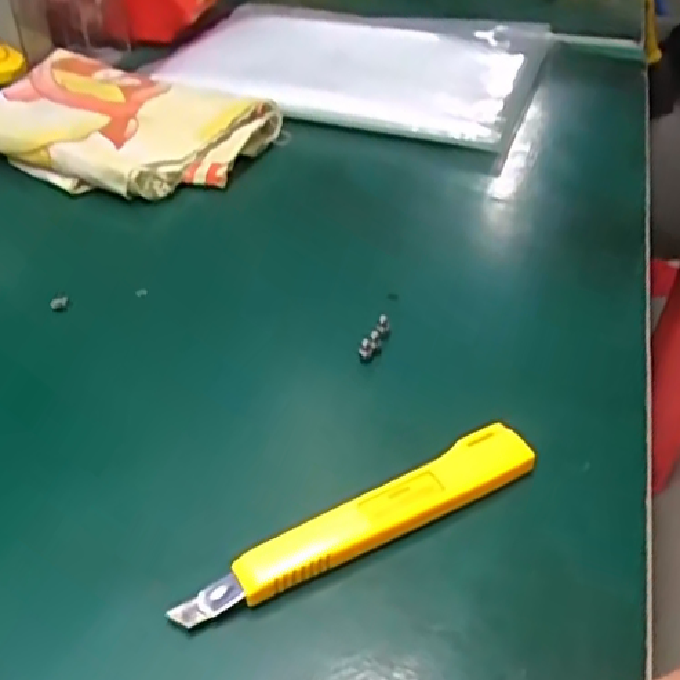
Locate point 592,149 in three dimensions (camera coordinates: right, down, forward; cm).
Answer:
(15.0, -11.3, 48.2)

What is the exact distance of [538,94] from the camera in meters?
0.573

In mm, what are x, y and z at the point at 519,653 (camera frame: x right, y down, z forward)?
(55, 96, 252)

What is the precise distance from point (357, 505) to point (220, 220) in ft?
0.838

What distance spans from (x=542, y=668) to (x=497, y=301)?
0.258 metres

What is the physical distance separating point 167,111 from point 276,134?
2.73 inches

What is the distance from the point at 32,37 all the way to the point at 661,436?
0.966m

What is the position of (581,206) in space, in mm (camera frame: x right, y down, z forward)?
(132, -73, 442)

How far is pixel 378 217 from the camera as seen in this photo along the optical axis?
0.482 m

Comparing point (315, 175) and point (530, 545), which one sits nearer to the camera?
point (530, 545)

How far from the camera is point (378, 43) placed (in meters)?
0.591

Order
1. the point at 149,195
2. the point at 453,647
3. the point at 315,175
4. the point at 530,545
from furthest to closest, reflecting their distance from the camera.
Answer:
1. the point at 315,175
2. the point at 149,195
3. the point at 530,545
4. the point at 453,647

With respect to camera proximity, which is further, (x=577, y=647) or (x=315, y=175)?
(x=315, y=175)

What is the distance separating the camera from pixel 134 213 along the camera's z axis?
0.476 m

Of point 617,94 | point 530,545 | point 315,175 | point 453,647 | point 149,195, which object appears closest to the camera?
point 453,647

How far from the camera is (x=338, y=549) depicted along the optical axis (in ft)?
0.876

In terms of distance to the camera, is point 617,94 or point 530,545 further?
point 617,94

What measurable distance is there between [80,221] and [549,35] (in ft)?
1.257

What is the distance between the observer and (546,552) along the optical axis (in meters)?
0.277

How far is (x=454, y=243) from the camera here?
0.476 m

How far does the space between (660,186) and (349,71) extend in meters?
0.443

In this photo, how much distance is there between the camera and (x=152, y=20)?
24.49 inches

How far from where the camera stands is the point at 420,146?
510mm
